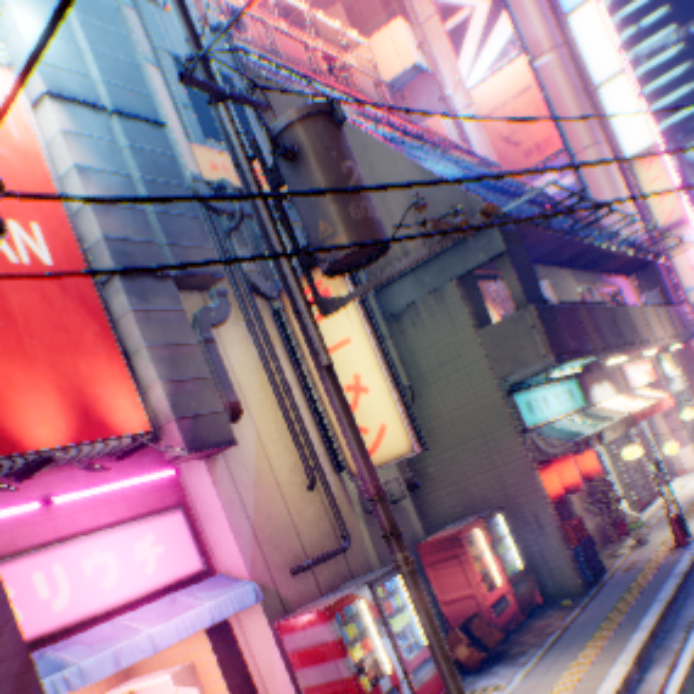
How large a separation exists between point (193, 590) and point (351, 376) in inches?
173

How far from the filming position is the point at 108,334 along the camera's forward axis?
386 inches

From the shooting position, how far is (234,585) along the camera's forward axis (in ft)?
32.7

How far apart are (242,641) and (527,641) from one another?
5.05 metres

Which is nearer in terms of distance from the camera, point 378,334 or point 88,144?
point 88,144

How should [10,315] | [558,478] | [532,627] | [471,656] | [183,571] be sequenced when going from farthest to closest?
1. [558,478]
2. [532,627]
3. [471,656]
4. [183,571]
5. [10,315]

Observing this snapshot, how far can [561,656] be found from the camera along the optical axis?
10880 mm

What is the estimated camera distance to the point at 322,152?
28.0 feet

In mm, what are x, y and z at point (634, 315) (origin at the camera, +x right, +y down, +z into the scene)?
(7907, -666, 22519)

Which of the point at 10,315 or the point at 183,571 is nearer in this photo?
the point at 10,315

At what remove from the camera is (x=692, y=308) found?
3790 cm

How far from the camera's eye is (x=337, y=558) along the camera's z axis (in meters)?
11.9

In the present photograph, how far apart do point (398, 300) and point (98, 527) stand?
8828 millimetres

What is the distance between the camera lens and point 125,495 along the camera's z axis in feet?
32.1

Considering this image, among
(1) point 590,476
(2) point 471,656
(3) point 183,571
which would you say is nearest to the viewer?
(3) point 183,571

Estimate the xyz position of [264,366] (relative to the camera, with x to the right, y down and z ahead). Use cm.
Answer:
(-132, 39, 1234)

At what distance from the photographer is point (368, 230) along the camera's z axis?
27.6 ft

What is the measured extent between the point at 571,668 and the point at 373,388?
5.03 meters

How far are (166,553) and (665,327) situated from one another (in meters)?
20.6

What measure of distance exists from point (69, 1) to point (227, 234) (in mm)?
10341

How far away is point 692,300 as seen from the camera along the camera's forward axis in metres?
35.2

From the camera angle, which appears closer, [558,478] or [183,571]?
[183,571]

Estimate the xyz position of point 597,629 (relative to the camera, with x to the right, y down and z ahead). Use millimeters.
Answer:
(3832, 4356, 11529)
